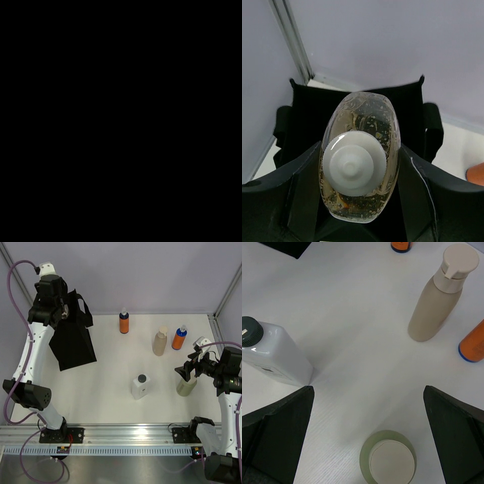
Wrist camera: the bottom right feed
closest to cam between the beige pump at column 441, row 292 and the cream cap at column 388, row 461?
Of the beige pump at column 441, row 292 and the cream cap at column 388, row 461, the lower depth value goes to the cream cap.

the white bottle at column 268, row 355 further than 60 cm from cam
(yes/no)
No.

